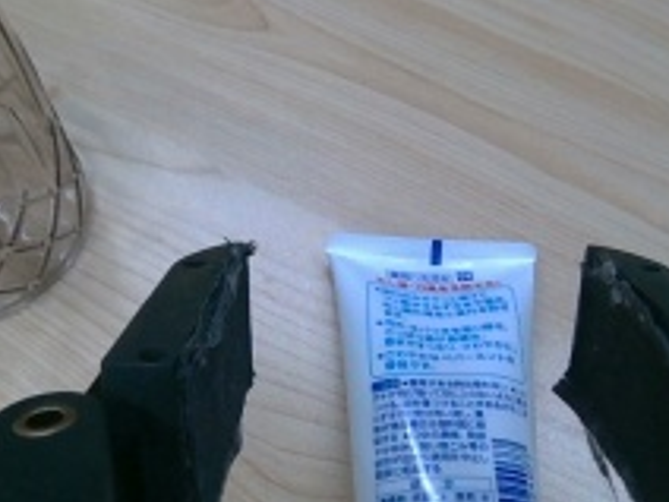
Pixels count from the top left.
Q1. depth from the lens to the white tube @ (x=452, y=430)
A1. approx. 15.7 cm

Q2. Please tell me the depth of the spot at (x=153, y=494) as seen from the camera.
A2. approx. 7.5 cm

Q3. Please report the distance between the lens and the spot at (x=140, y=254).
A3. approx. 21.0 cm

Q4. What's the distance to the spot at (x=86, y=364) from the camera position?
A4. approx. 19.4 cm

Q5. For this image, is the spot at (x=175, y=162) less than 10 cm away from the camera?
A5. no

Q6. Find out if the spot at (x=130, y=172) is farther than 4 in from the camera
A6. yes

